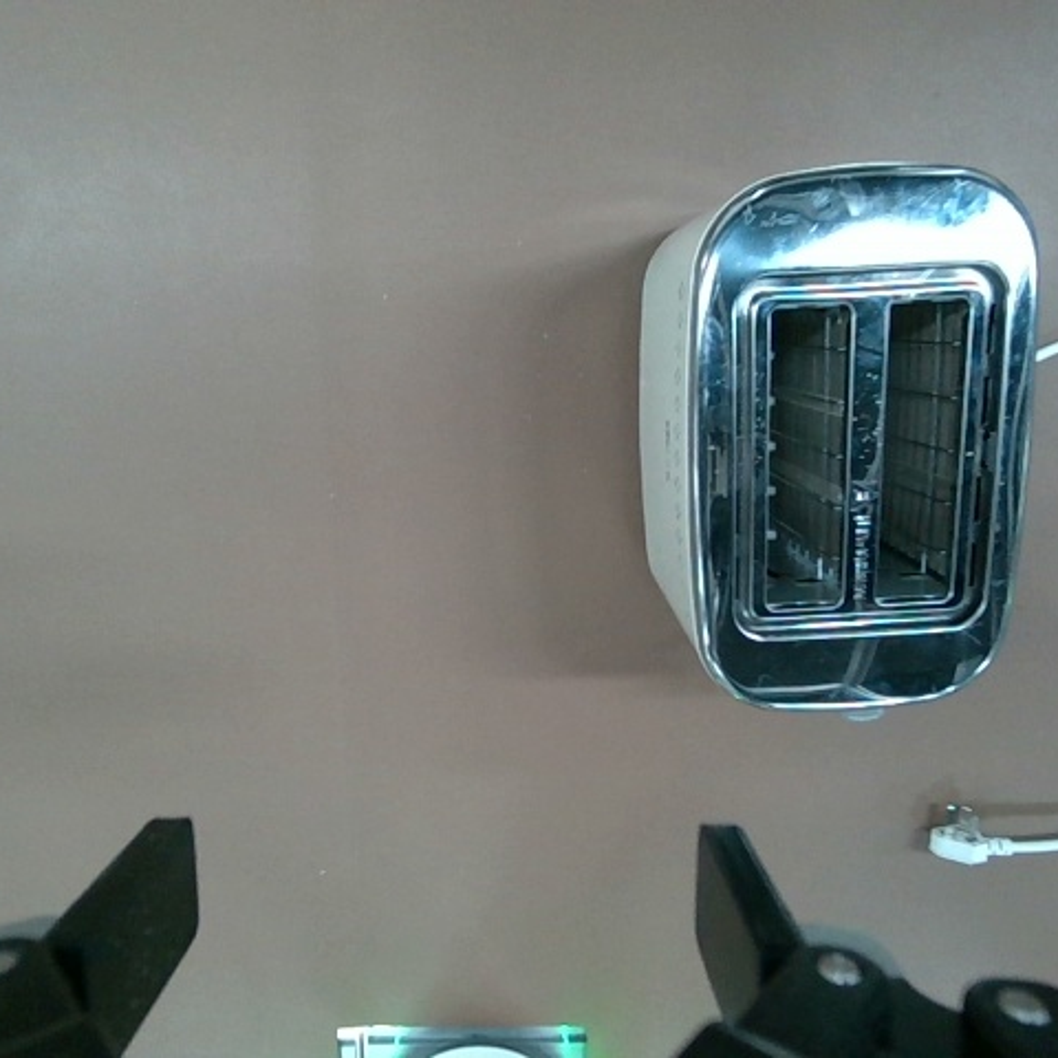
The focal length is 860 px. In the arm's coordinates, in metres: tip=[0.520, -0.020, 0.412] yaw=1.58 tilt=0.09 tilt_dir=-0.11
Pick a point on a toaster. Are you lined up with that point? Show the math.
Toaster: pixel (862, 437)
Spot straight below the gripper: (494, 492)
Offset right in the image: about 0.169 m
Offset up in the image: about 0.052 m
Image right, in the arm's axes = (cos(yaw), sin(yaw)) = (cos(1.58), sin(1.58)) = (-0.009, 1.000)
Image up, in the arm's axes = (-sin(yaw), cos(yaw)) = (-1.000, -0.009)
Move = offset right * image right + offset up * image up = 0.169 * (-0.009, 1.000) + 0.052 * (-1.000, -0.009) = (-0.054, 0.169) m
New position = tip + move = (0.520, -0.020) + (-0.054, 0.169) = (0.466, 0.149) m
Distance to move = sqrt((-0.054)^2 + 0.169^2) = 0.177 m
Lined up (within 0.02 m)? 0.177 >= 0.02, so no
